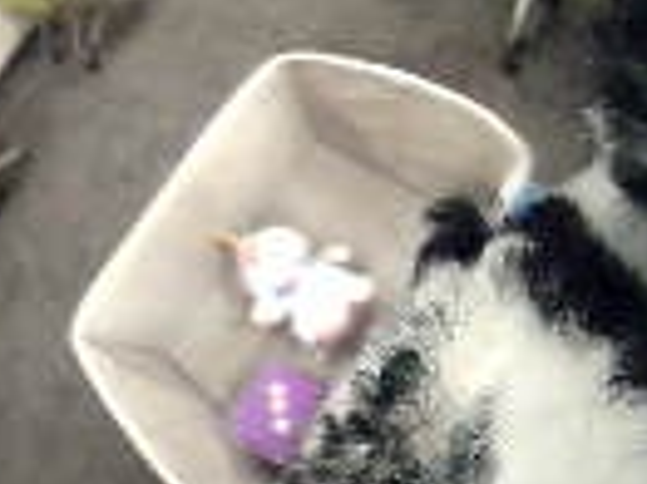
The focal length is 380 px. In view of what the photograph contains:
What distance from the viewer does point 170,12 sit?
1.472 meters

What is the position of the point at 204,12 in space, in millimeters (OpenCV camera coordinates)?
(-432, -1003, 1458)

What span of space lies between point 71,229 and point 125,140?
0.398m

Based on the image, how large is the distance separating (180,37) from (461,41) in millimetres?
1101

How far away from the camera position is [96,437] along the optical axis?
0.966 meters

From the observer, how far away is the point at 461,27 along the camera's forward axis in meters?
1.383

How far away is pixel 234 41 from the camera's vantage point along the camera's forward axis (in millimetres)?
1384

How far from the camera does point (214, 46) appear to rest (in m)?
1.381

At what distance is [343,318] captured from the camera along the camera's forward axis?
35.6 cm

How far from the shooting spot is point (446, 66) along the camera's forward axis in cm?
131.3

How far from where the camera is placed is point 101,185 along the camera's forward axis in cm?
120.6

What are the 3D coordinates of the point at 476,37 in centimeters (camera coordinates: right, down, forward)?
(61.9, -72.0, 136.3)

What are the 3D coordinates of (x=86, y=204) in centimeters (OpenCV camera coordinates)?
(-82.8, -13.9, 118.4)

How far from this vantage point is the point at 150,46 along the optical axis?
1409 mm
